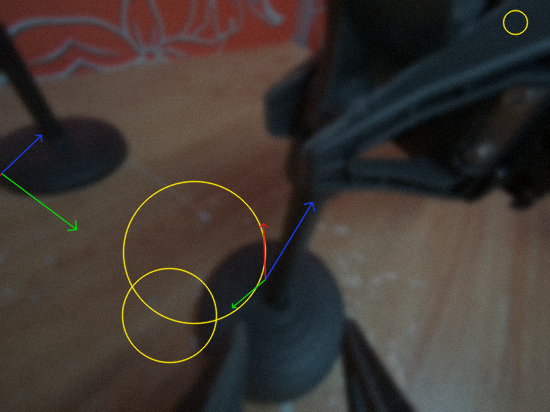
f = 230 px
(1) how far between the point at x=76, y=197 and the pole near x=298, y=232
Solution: 248 millimetres.
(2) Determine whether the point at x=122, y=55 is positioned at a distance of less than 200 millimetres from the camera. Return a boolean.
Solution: False
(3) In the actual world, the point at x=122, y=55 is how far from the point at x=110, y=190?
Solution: 342 millimetres.
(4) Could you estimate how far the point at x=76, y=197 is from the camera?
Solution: 244 millimetres.
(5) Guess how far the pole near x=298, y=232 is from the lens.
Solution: 106 millimetres.
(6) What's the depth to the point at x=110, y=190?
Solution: 254 millimetres.
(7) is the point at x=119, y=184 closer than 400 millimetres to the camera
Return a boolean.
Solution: True
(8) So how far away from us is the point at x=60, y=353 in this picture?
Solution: 165 millimetres.
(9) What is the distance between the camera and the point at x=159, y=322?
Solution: 180 millimetres.
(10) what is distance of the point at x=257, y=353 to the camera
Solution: 160 millimetres.
